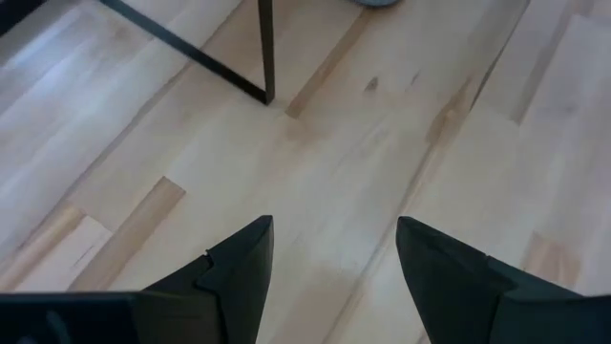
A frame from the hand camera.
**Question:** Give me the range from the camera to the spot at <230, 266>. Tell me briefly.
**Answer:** Looks like 6.9 cm.

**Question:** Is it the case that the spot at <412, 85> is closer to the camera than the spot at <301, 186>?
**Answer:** No.

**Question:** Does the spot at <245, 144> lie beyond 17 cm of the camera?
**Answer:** Yes.

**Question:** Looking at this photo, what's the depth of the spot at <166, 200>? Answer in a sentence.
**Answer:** Its depth is about 22.5 cm.

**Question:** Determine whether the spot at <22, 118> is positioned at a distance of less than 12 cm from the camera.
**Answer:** No.

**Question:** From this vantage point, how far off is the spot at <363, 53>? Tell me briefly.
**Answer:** About 28.1 cm.

